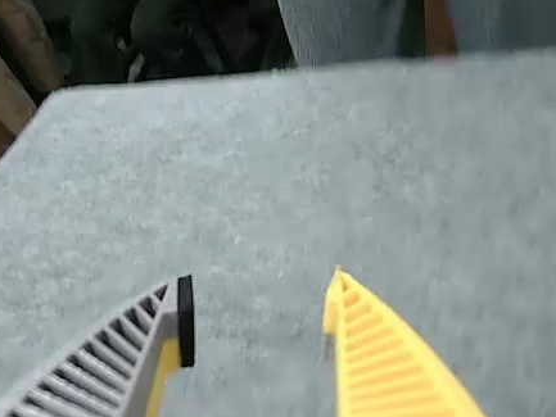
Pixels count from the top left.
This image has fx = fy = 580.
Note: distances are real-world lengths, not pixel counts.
- pixel (317, 177) / pixel (432, 279) distance: 117 millimetres.
- pixel (530, 238) / pixel (452, 329) distance: 79 millimetres.
- pixel (149, 268) / pixel (14, 284) distance: 108 millimetres.
